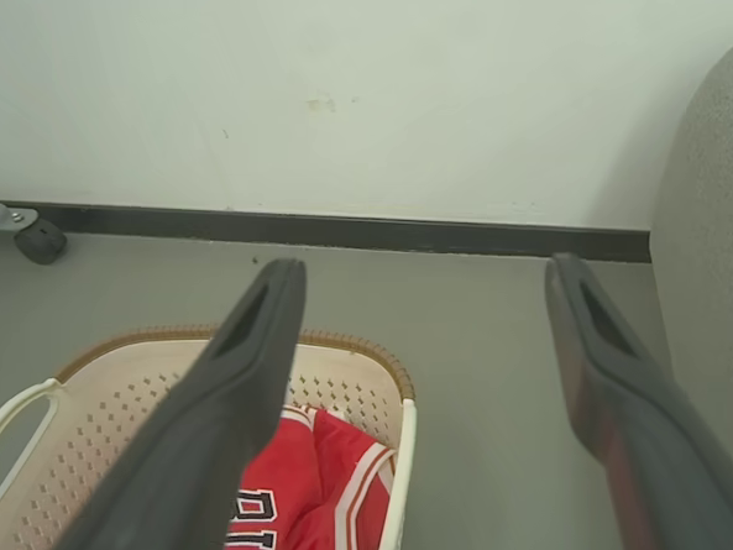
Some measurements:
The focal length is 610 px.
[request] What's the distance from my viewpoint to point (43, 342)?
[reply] 74 centimeters
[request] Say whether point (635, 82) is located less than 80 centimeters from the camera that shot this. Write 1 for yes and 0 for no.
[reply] 1
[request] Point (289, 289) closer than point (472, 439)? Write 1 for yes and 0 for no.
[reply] 1
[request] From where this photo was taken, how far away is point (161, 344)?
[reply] 52 centimeters
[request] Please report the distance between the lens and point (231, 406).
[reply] 8 centimeters
